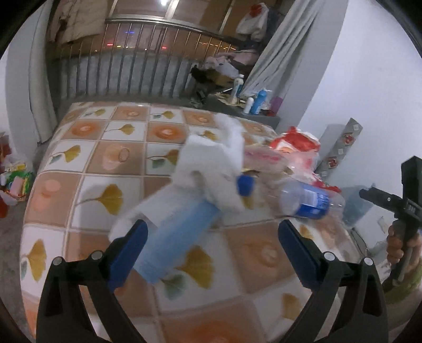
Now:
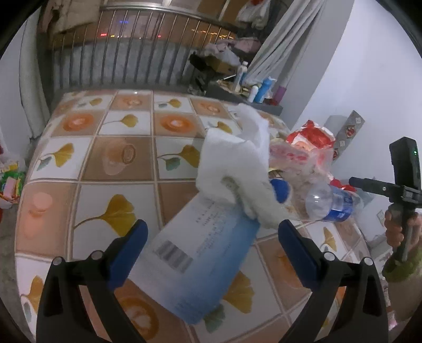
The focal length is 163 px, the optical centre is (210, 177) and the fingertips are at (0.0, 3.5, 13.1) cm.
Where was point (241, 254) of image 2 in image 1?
[200, 233]
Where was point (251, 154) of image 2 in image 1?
[221, 154]
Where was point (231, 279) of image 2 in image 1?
[190, 252]
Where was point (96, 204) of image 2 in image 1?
[94, 190]
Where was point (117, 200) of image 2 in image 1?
[111, 188]
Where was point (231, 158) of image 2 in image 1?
[203, 158]
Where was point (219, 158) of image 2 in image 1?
[193, 157]
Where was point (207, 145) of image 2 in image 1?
[186, 148]
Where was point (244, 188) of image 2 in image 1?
[207, 179]
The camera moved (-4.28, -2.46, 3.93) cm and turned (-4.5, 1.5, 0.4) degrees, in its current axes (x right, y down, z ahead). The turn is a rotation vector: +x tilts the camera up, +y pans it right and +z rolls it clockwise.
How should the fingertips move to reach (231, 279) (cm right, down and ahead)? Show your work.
Same point in image 1: (190, 252)
Lens distortion: too large to triangulate
Depth by eye ≈ 11.2 cm
Right of the camera ≈ 1.7 cm
Down from the camera ≈ 8.2 cm
Offset = (right, down, depth) − fingertips = (1.7, 8.2, 11.2) − (0.0, 3.5, 13.1) = (1.7, 4.7, -1.9) cm
Between the fingers? no
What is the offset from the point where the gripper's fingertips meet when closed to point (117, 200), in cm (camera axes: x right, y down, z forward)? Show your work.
Same point in image 1: (111, 188)
Lens distortion: significant, but it mostly cancels in the depth
Corrected for the turn = (111, 188) rotated by (4.5, -1.5, -0.4) degrees = (105, 176)
Parallax in y = 176 − 200 = -24 px
Pixels from centre = 176 − 177 = -1 px
Depth = (focal length × move down − pixels from centre × move ahead) ÷ parallax = (163 × (-2.46) − (-1) × 3.93) ÷ (-24) = (-400.98 − (-3.93)) ÷ (-24) = -397.05 ÷ (-24) = 16.5 cm
Right of the camera ≈ -10.7 cm
Down from the camera ≈ 2.7 cm
Offset = (right, down, depth) − fingertips = (-10.7, 2.7, 16.5) − (0.0, 3.5, 13.1) = (-10.7, -0.8, 3.4) cm
Between the fingers? no
